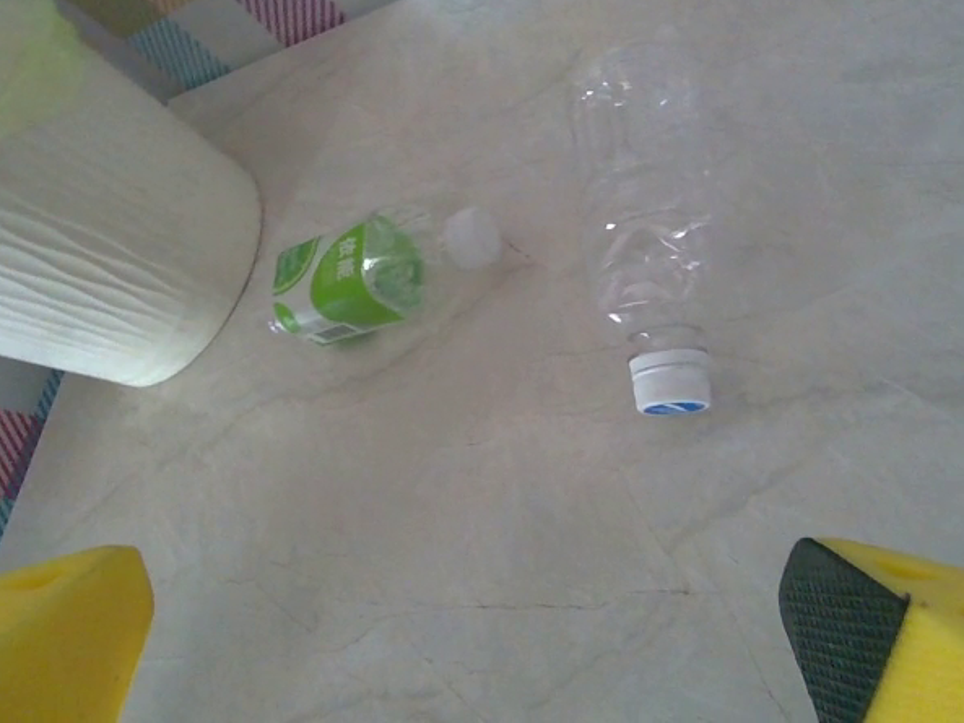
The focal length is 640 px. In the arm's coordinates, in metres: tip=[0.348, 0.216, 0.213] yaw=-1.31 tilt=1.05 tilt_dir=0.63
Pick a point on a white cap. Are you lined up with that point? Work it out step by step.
White cap: at (670, 380)
Spot straight below the gripper: (744, 628)
Offset right in the picture ~ -0.004 m
Offset up in the picture ~ 0.091 m
Picture right, in the arm's axes = (cos(yaw), sin(yaw)) = (cos(-1.31), sin(-1.31)) = (0.258, -0.966)
Picture up, in the arm's axes = (-sin(yaw), cos(yaw)) = (0.966, 0.258)
Move = offset right * picture right + offset up * picture up = -0.004 * (0.258, -0.966) + 0.091 * (0.966, 0.258) = (0.087, 0.027) m
Target = tip + move = (0.348, 0.216) + (0.087, 0.027) = (0.435, 0.243) m
Length of the move = sqrt(0.087**2 + 0.027**2) = 0.091 m
Lined up (within 0.02 m)? 0.091 >= 0.02, so no
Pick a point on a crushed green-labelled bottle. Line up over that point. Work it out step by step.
Crushed green-labelled bottle: at (350, 283)
Spot straight below the gripper: (744, 628)
Offset right in the picture ~ -0.163 m
Offset up in the picture ~ 0.180 m
Picture right, in the arm's axes = (cos(yaw), sin(yaw)) = (cos(-1.31), sin(-1.31)) = (0.258, -0.966)
Picture up, in the arm's axes = (-sin(yaw), cos(yaw)) = (0.966, 0.258)
Move = offset right * picture right + offset up * picture up = -0.163 * (0.258, -0.966) + 0.180 * (0.966, 0.258) = (0.132, 0.204) m
Target = tip + move = (0.348, 0.216) + (0.132, 0.204) = (0.480, 0.420) m
Length of the move = sqrt(0.132**2 + 0.204**2) = 0.243 m
Lined up to begin with (within 0.02 m)? 0.243 >= 0.02, so no
